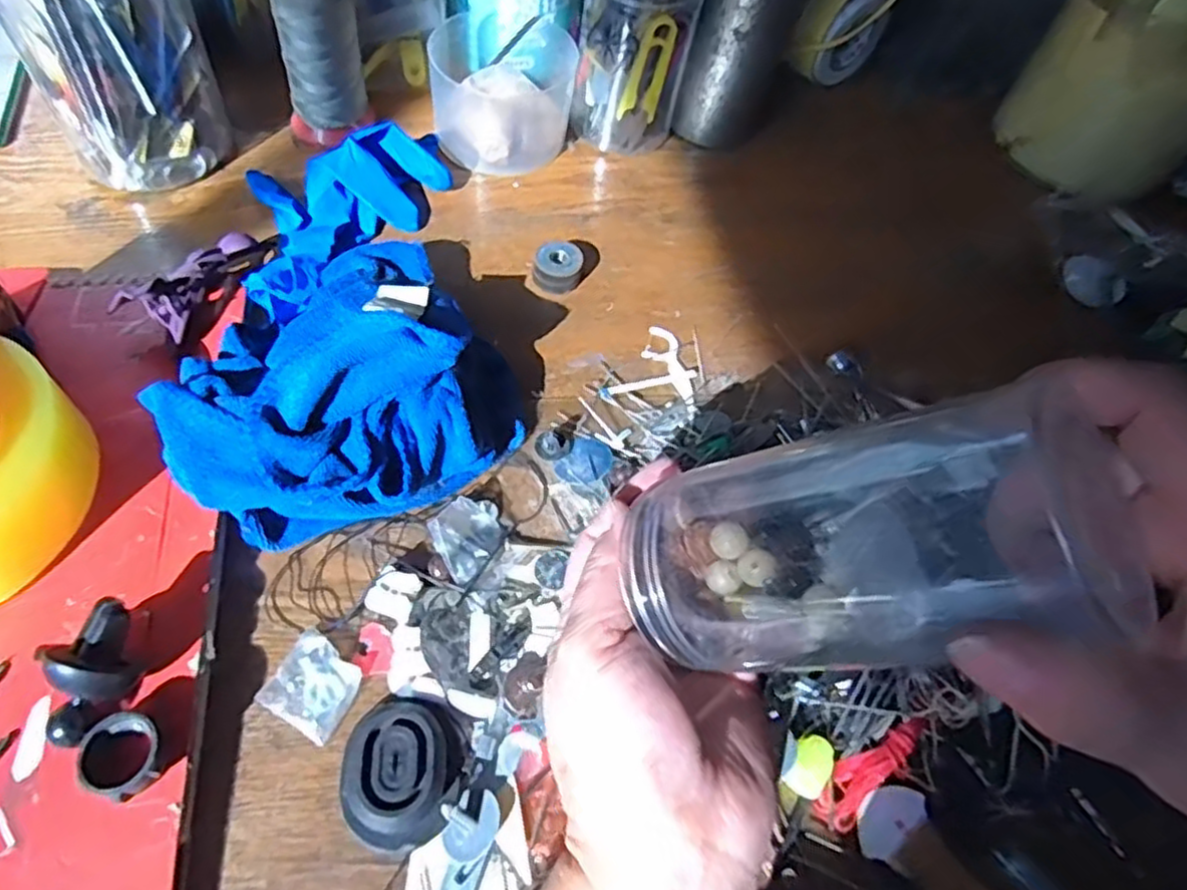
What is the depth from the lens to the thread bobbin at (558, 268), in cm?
44.1
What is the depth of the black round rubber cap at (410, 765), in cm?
27.8
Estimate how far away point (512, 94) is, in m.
0.474
